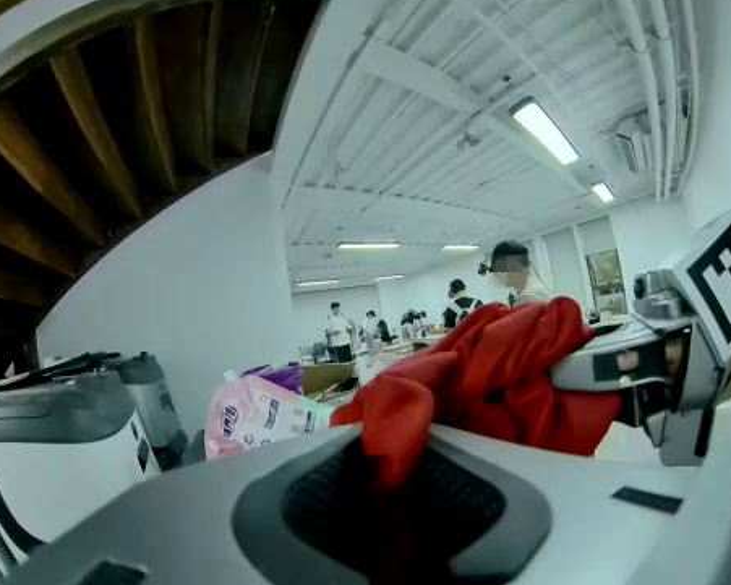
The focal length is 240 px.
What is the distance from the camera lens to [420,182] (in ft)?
9.195

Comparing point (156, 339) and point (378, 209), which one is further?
point (378, 209)

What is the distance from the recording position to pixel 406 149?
7.016 ft

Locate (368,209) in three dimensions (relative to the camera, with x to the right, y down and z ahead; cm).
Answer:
(3.9, -113.3, 325.1)

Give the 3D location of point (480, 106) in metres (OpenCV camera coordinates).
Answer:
(0.806, -1.355, 1.411)

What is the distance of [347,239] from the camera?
4095 mm

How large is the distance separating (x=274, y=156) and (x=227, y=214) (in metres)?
0.542

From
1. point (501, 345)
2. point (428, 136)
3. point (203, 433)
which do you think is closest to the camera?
point (501, 345)

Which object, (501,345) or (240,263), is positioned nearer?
(501,345)

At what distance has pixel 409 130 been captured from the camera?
187.0cm

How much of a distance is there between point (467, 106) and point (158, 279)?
2311mm

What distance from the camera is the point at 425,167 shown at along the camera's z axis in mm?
2485

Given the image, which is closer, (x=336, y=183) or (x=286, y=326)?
(x=286, y=326)

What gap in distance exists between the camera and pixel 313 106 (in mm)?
1244

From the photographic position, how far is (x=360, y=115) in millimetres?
1644

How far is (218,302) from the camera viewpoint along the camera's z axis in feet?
4.867

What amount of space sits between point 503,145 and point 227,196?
2.577 meters

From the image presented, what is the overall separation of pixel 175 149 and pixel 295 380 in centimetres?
151.5

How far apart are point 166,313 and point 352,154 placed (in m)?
1.982

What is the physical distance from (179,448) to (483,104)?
2.864m

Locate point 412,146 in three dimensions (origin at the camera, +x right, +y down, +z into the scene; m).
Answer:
(0.431, -1.390, 2.102)

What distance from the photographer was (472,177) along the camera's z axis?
2.749 meters

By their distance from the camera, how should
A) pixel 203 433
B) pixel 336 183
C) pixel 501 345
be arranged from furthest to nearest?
1. pixel 336 183
2. pixel 203 433
3. pixel 501 345
